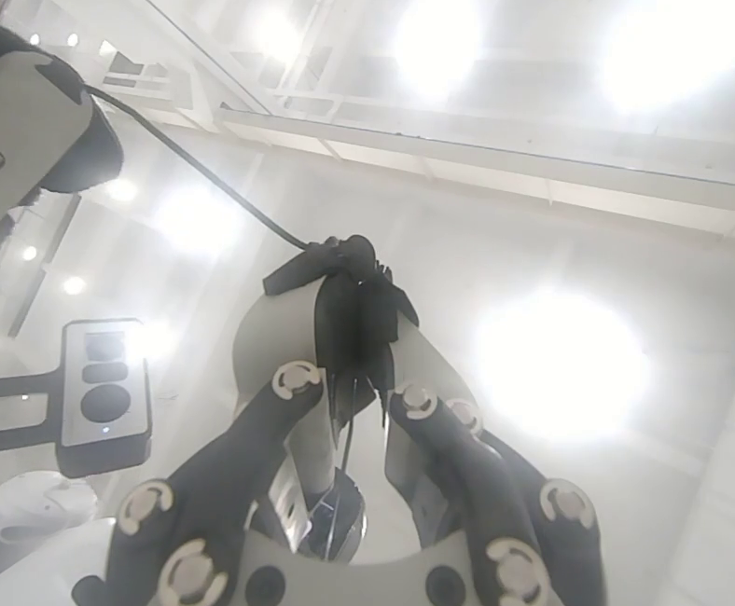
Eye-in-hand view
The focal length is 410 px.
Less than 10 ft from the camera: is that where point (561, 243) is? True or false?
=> True
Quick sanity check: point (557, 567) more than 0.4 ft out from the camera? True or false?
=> False
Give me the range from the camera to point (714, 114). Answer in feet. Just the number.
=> 7.1
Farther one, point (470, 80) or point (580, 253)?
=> point (470, 80)
